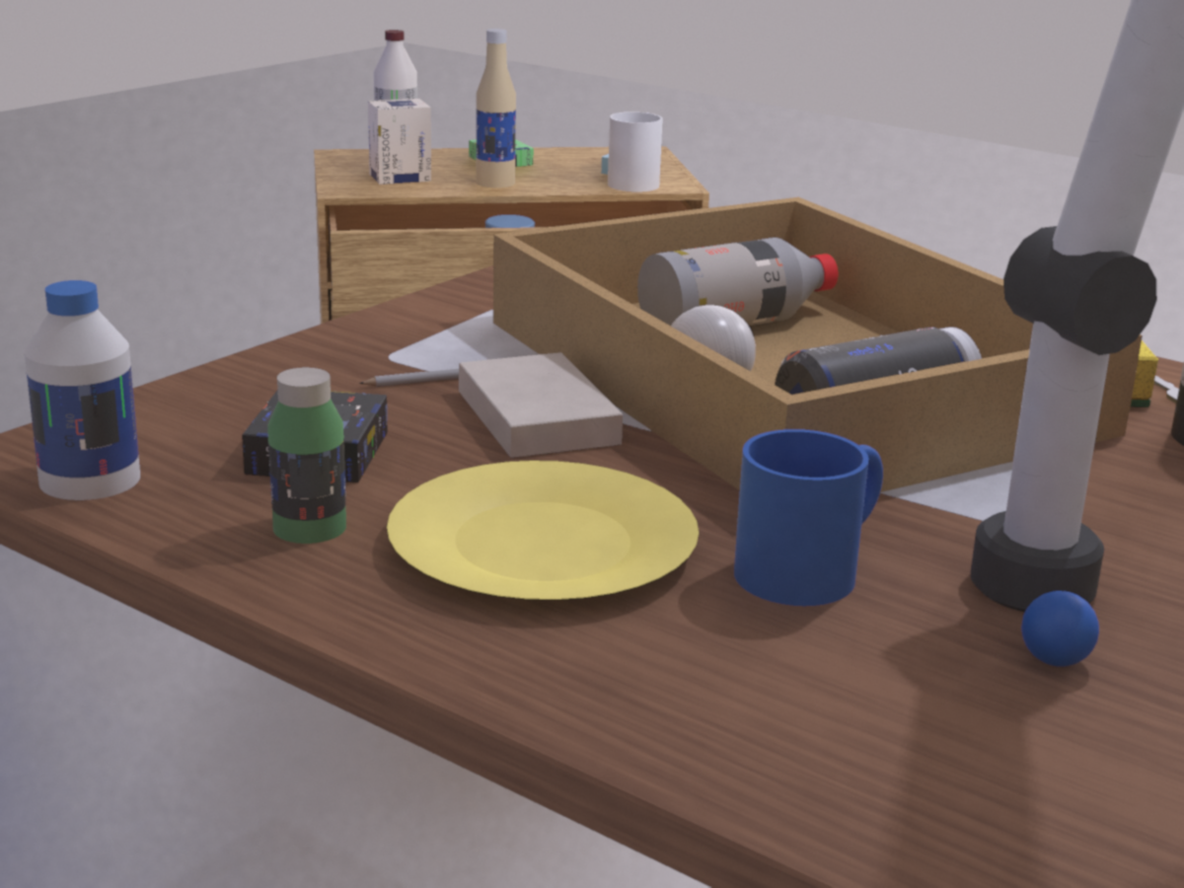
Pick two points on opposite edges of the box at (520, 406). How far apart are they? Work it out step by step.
Real size: about 9.2 cm
Endpoints: (475, 411), (606, 398)
Size in the image = sqrt((606 - 475)^2 + (411 - 398)^2) = 132 px
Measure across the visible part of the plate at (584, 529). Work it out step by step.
Real size: about 18.1 cm
Endpoints: (388, 529), (697, 529)
Size in the image = 697 - 388 = 309 px
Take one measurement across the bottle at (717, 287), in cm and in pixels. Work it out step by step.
Real size: about 17.2 cm
Endpoints: (638, 298), (836, 271)
Size in the image = sqrt((836 - 638)^2 + (298 - 271)^2) = 200 px
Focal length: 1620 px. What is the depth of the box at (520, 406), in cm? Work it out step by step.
Depth = focal length * real size / size in the image = 1620 * 9.2 / 132 = 112.9 cm
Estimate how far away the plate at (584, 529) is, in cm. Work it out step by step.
Depth = focal length * real size / size in the image = 1620 * 18.1 / 309 = 94.9 cm
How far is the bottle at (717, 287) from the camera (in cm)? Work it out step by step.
Depth = focal length * real size / size in the image = 1620 * 17.2 / 200 = 139.3 cm
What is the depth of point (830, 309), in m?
1.38
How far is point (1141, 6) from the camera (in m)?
0.81
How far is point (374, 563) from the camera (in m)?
0.94
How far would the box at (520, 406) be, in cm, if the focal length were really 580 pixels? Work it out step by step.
Depth = focal length * real size / size in the image = 580 * 9.2 / 132 = 40.4 cm
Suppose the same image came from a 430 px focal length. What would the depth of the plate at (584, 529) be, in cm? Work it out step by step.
Depth = focal length * real size / size in the image = 430 * 18.1 / 309 = 25.2 cm
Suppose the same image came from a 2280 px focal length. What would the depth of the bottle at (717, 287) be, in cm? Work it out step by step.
Depth = focal length * real size / size in the image = 2280 * 17.2 / 200 = 196.1 cm
